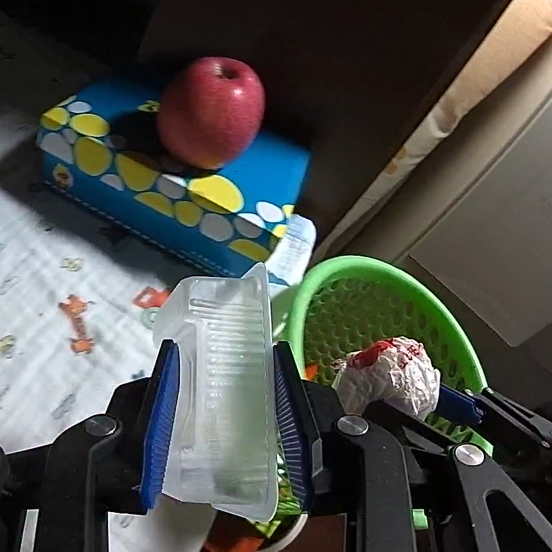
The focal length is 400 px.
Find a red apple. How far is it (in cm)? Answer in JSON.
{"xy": [213, 105], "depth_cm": 26.4}
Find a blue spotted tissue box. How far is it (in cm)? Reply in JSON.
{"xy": [223, 220], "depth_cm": 29.8}
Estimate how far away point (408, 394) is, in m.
0.166
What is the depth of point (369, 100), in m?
0.354
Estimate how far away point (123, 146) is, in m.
0.298
